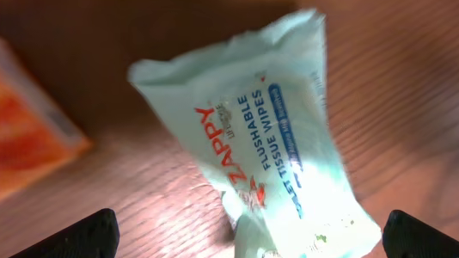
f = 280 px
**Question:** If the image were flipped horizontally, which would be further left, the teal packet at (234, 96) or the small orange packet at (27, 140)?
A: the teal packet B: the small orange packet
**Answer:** A

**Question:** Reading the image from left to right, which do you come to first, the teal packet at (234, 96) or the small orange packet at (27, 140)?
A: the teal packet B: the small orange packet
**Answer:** B

